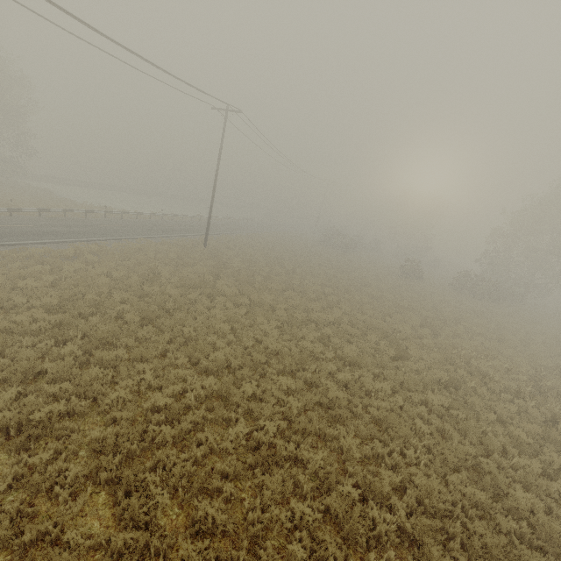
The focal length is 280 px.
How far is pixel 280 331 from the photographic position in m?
13.9

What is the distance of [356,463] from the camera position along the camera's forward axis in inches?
282

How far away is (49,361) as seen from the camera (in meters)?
8.23

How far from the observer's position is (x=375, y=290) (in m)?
25.8

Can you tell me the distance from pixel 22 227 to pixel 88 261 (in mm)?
7421

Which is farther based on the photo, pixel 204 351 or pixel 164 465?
pixel 204 351

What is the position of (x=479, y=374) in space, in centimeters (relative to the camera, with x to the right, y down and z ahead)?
(940, 444, 1323)

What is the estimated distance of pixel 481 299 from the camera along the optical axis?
3116 centimetres

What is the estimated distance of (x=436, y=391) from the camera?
11203mm

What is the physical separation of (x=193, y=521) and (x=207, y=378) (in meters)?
4.18

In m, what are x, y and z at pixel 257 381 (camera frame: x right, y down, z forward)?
(-0.74, 3.23, 8.94)

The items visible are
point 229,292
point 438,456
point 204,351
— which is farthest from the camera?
point 229,292

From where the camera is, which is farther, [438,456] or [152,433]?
[438,456]

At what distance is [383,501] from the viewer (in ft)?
20.3

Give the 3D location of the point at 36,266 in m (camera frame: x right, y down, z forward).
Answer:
(-11.72, -0.65, 13.46)

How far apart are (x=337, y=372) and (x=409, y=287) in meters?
23.0

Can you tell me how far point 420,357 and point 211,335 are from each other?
34.1 ft

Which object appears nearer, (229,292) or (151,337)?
(151,337)

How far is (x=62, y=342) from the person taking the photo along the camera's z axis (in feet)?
30.5

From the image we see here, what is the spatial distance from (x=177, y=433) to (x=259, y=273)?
16228 millimetres

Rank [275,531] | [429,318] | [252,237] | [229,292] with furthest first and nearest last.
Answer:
[252,237] → [429,318] → [229,292] → [275,531]
